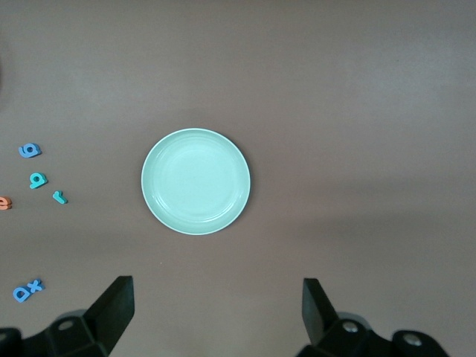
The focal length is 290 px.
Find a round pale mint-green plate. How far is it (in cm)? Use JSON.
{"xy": [195, 172], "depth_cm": 54.1}
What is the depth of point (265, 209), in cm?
55.7
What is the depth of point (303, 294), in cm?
14.7
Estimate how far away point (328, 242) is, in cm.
56.8
